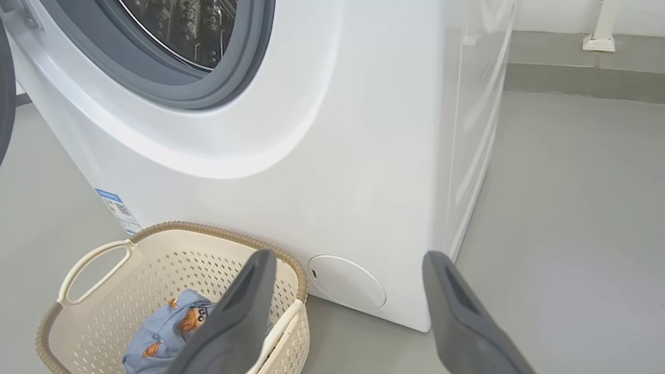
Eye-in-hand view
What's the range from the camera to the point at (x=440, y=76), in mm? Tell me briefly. The point at (x=440, y=76) lies at roughly 269 millimeters from the camera.
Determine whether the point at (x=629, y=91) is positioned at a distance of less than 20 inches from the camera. No
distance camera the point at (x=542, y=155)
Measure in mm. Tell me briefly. The point at (x=542, y=155) sits 778 millimeters from the camera.
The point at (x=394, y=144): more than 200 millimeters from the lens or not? Yes
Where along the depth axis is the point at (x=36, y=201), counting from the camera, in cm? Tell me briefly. The point at (x=36, y=201) has a depth from the camera of 93.6 centimeters.
